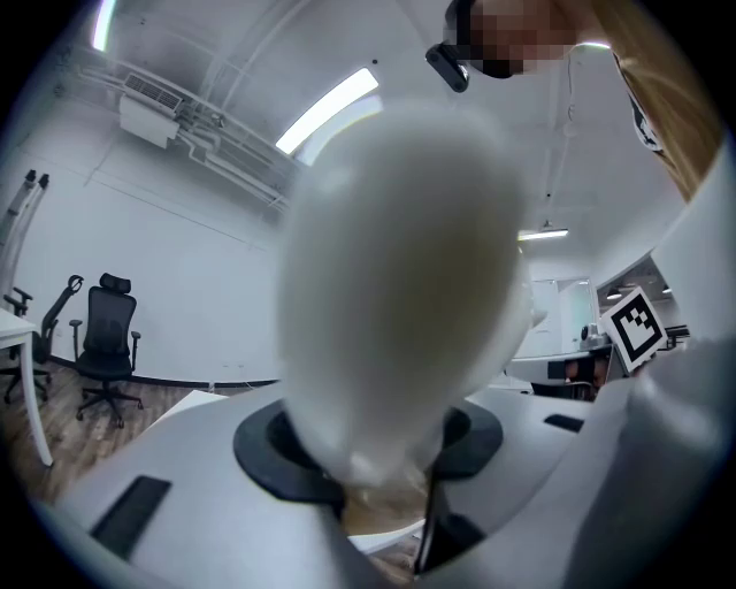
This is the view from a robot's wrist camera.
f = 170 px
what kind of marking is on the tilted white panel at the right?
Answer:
it has a black and white square marker with a blocky, pixel-like pattern.
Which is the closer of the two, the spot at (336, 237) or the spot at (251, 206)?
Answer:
the spot at (336, 237)
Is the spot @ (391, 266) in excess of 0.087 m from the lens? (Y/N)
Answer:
N
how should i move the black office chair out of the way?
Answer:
hold it by the backrest and roll it slowly on its wheels.
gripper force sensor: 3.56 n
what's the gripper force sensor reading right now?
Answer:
the gripper force sensor reads 3.56 n.
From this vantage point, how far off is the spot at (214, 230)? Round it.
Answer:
1.9 m
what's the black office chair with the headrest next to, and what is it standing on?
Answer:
it's standing on the wood-look floor next to the white wall, near a white table.
